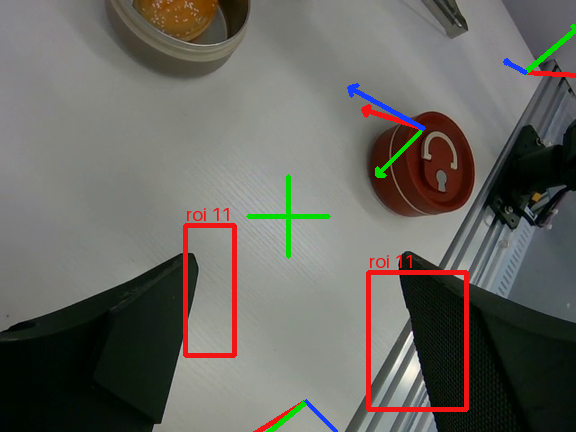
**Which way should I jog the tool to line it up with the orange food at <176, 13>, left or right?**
Left.

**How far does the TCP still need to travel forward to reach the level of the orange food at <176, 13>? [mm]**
222 millimeters.

